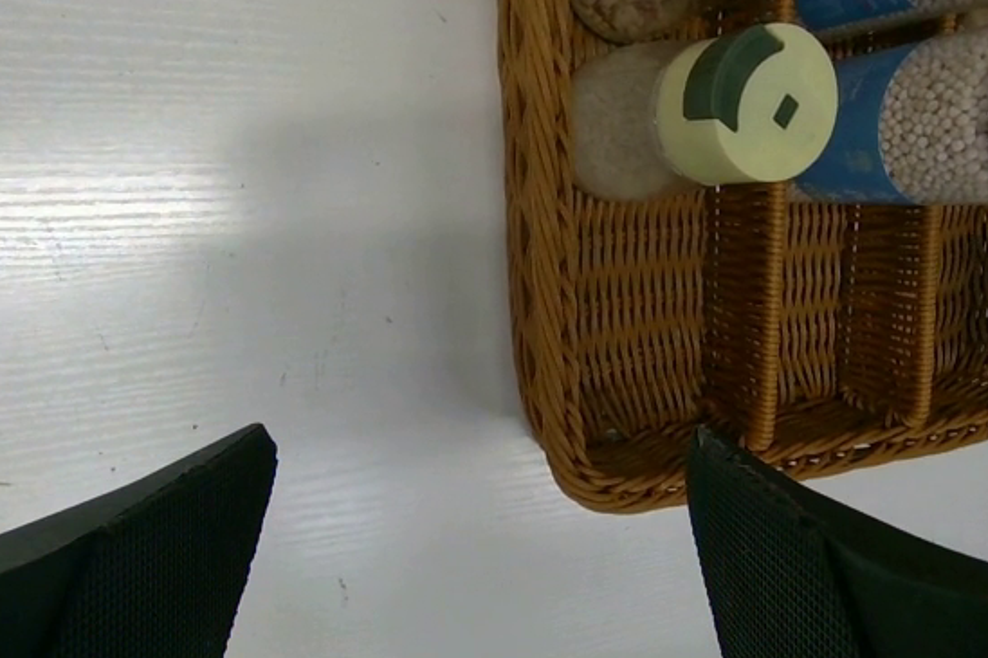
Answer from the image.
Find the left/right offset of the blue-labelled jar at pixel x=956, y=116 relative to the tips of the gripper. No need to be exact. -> Should be 148mm to the right.
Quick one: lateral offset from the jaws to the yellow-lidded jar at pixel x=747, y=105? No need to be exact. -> I'd say 78mm to the right.
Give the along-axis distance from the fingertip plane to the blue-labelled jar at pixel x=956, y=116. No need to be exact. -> Close to 118mm.
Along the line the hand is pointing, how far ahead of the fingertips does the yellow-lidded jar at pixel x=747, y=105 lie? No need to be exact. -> The yellow-lidded jar at pixel x=747, y=105: 110mm.
